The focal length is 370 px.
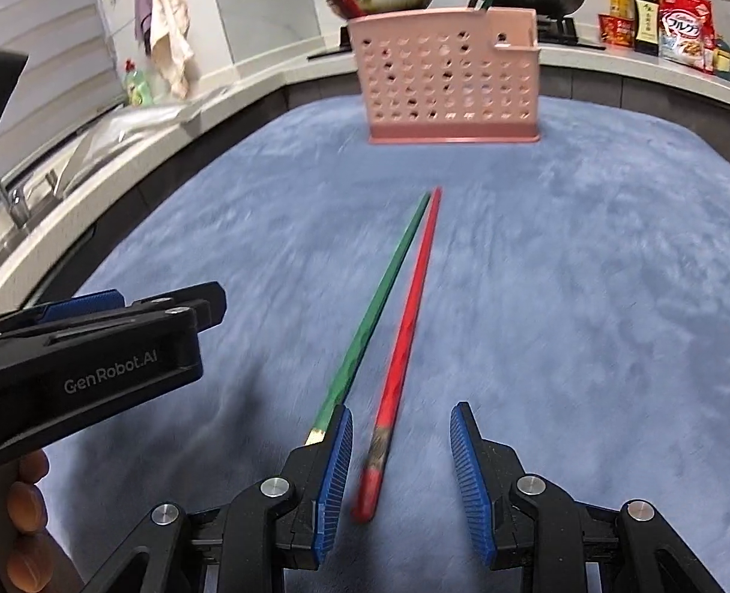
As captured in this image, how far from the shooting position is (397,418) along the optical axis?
0.155 meters

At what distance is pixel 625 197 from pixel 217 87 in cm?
90.7

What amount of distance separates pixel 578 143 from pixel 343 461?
1.274ft

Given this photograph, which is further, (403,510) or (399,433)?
(399,433)

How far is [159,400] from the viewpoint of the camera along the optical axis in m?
0.187

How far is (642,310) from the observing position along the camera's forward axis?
16.5cm

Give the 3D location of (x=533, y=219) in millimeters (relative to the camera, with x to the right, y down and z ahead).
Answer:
(116, -56, 238)

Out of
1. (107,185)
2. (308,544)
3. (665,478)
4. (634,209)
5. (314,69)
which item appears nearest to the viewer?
(308,544)

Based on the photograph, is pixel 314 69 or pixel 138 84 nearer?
pixel 314 69

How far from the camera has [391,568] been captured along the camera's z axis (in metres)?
0.109

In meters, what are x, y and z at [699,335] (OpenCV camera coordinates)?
(0.184, 0.018, 0.143)

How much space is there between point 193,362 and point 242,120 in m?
0.769

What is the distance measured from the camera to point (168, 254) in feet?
1.002

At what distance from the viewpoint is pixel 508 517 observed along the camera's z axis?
6.6cm

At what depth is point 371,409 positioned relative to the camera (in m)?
0.161

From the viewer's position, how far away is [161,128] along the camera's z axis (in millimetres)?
552

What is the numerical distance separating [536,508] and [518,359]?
4.21 inches

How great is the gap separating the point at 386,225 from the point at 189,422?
18.1cm

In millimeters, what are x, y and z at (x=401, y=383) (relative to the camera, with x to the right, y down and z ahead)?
(16, 39, 165)

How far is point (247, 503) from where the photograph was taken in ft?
0.231

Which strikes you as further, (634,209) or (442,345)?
(634,209)

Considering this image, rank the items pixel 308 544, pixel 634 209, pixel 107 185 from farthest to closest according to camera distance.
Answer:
pixel 107 185
pixel 634 209
pixel 308 544

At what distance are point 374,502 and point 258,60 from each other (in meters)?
1.118
